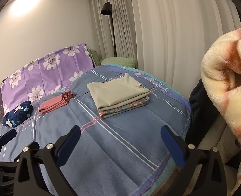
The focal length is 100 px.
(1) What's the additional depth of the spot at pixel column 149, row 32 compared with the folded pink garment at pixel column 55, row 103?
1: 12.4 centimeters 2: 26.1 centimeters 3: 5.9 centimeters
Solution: 2: 26.1 centimeters
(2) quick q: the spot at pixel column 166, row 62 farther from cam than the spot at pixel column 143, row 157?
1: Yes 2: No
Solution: 1: Yes
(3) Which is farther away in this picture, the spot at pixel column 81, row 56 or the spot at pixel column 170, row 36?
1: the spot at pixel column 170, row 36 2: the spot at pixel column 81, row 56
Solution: 2: the spot at pixel column 81, row 56
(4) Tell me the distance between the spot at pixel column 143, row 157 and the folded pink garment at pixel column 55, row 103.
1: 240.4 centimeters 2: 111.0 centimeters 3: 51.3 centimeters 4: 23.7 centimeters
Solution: 3: 51.3 centimeters
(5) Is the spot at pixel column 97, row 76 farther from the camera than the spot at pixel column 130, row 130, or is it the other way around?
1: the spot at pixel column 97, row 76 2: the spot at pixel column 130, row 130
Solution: 1: the spot at pixel column 97, row 76
